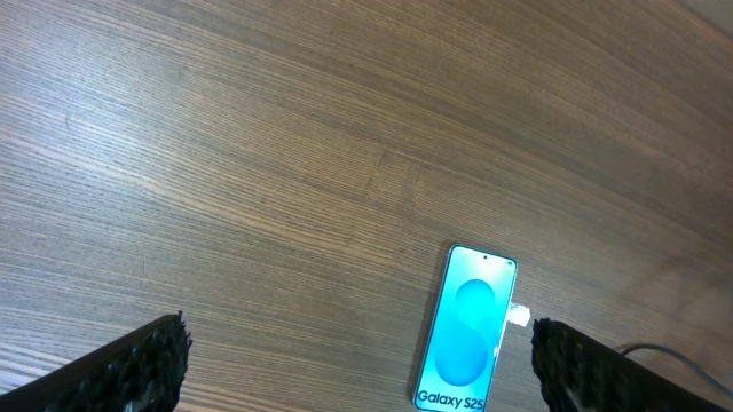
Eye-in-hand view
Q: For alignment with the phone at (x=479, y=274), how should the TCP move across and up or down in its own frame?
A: 100 mm right; 127 mm down.
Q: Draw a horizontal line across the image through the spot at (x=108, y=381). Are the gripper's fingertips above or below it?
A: Above.
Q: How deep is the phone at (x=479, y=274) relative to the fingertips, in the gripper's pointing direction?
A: 201 mm.
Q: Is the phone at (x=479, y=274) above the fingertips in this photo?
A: Yes.
